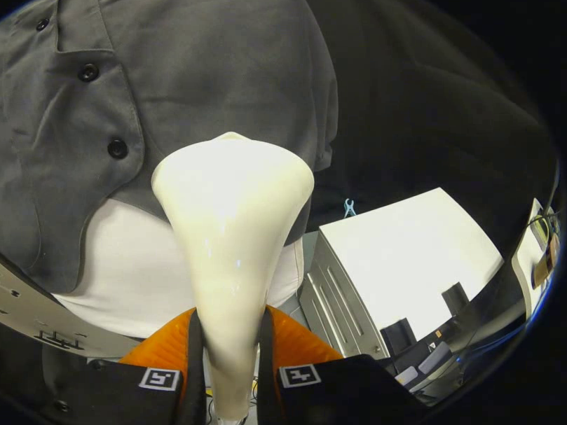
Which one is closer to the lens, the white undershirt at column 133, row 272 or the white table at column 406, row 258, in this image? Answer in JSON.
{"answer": "white undershirt"}
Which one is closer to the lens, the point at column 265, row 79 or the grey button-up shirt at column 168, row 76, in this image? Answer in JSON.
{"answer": "grey button-up shirt at column 168, row 76"}
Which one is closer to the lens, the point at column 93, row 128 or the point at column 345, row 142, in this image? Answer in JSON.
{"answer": "point at column 93, row 128"}
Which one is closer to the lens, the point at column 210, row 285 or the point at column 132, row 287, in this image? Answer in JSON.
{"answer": "point at column 210, row 285"}
